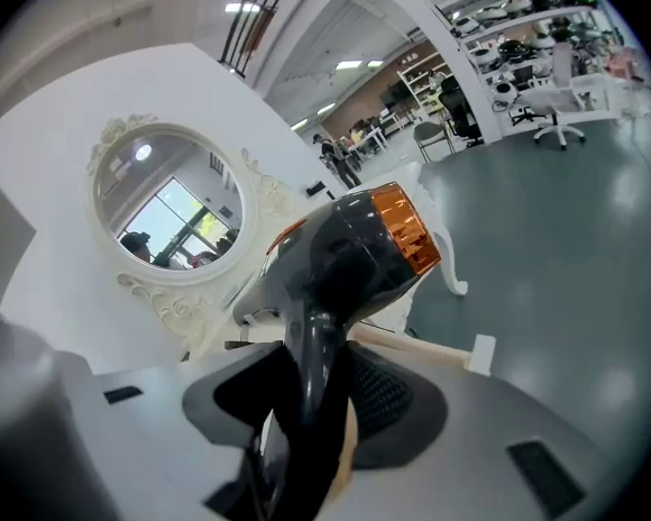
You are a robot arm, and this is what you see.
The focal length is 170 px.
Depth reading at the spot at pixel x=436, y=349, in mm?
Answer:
Roughly 191 millimeters
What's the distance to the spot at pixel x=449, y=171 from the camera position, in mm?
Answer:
Roughly 1598 millimeters
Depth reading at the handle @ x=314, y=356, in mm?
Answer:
Roughly 93 millimeters
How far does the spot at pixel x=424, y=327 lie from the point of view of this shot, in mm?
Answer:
Roughly 841 millimeters
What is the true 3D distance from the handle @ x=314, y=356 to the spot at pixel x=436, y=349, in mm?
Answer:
Roughly 193 millimeters
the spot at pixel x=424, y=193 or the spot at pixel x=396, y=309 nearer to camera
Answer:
The spot at pixel x=396, y=309
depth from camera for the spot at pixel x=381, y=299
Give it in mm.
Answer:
Roughly 97 millimeters
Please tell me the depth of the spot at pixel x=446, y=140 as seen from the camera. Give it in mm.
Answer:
Roughly 2035 millimeters
